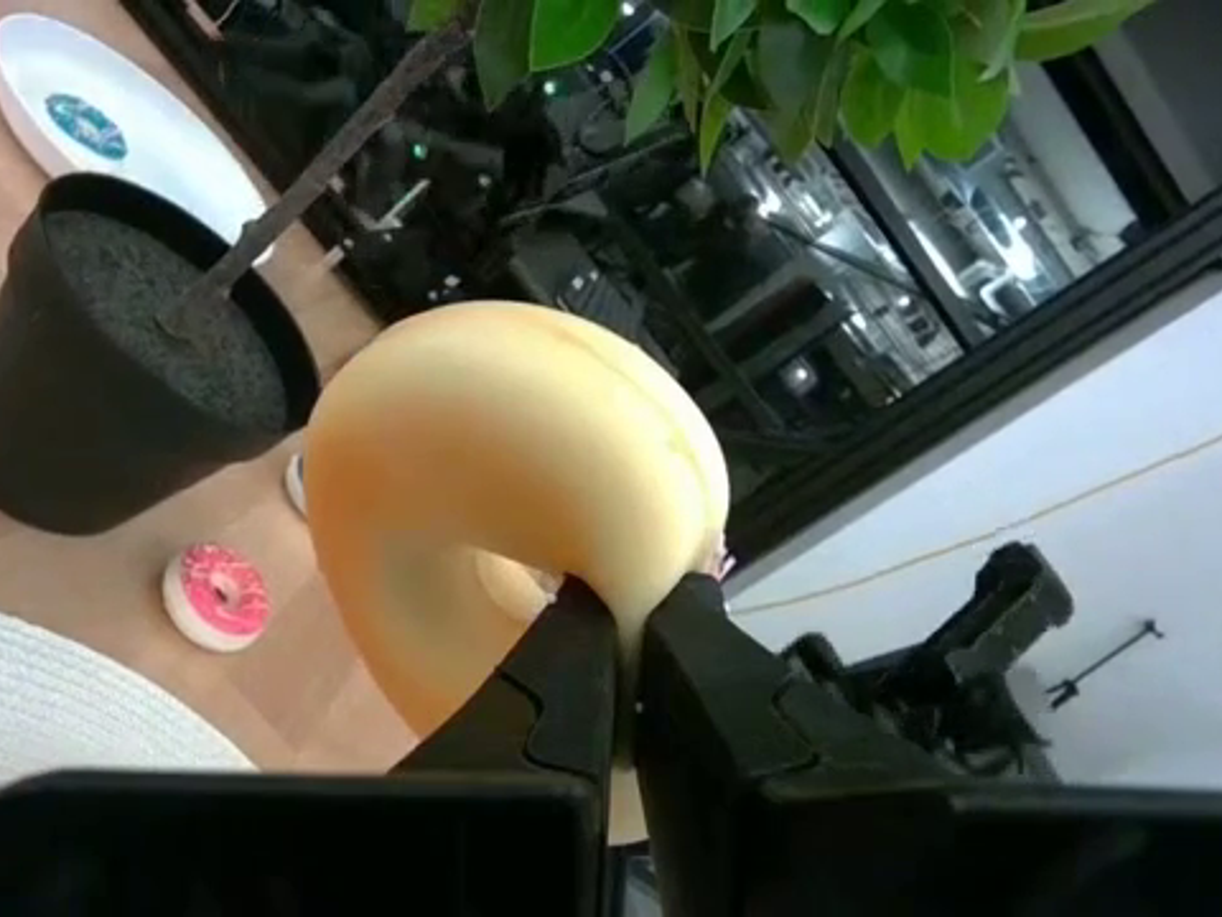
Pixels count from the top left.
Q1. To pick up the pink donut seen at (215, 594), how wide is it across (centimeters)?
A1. Somewhere near 4.7 cm.

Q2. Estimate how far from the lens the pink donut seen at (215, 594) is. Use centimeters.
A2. The camera is 35.3 cm from the pink donut seen at (215, 594).

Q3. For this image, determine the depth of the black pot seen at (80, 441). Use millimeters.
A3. Approximately 289 mm.

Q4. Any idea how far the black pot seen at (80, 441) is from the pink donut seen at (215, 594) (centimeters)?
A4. 9.3 cm

